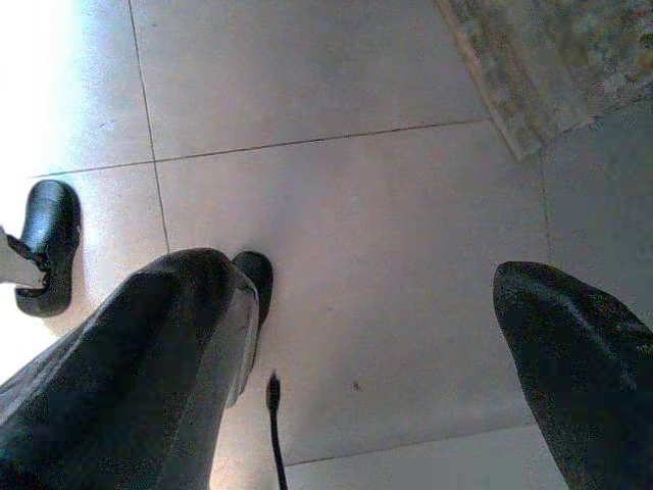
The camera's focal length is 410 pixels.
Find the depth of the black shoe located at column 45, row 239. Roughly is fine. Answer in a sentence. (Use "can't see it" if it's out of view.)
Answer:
The depth of the black shoe located at column 45, row 239 is 58 centimetres.
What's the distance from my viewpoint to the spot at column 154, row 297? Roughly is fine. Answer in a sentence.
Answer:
The spot at column 154, row 297 appears at a camera distance of 7 centimetres.
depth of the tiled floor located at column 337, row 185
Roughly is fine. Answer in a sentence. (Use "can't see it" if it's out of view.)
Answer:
The distance between the lens and the tiled floor located at column 337, row 185 is 62 centimetres.
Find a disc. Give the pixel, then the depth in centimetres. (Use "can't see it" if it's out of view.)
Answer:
can't see it
